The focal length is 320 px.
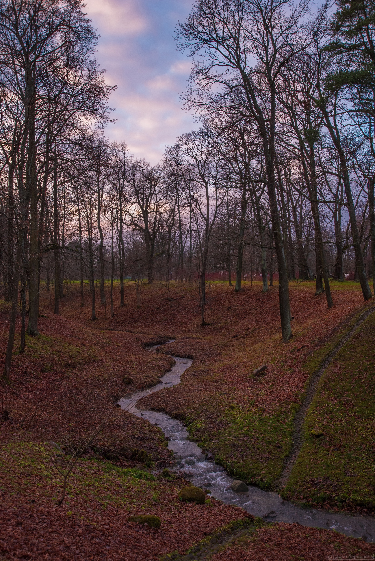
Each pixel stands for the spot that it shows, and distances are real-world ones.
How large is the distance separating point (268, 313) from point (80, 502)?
1908 centimetres

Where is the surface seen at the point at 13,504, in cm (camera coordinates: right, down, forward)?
(-228, 294, 422)

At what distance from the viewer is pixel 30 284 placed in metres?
13.6

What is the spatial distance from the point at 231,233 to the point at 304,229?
16.2 meters

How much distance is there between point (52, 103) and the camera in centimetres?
1167

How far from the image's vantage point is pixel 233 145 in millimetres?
18250

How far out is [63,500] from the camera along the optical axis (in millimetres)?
4715

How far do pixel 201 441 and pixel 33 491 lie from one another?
15.9 ft

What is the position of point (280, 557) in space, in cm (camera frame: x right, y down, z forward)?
(130, 388, 450)

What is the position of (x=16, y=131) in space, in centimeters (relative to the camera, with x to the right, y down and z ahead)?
(-532, -464, 1001)

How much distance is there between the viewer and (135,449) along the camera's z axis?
7660mm

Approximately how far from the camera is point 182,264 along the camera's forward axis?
42125mm

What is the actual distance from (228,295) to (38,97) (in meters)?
21.4

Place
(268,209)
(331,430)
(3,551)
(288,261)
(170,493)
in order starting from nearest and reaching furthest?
1. (3,551)
2. (170,493)
3. (331,430)
4. (268,209)
5. (288,261)

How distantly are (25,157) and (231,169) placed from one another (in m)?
14.8

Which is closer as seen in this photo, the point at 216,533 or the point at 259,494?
the point at 216,533

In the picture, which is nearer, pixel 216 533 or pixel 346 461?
pixel 216 533

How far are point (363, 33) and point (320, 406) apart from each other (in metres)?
13.1

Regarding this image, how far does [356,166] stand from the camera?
1478 centimetres

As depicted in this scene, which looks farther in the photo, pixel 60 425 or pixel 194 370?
pixel 194 370

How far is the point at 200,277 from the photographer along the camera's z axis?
27.5 metres

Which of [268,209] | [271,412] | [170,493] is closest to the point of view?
[170,493]

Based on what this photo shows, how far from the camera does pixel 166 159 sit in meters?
32.6
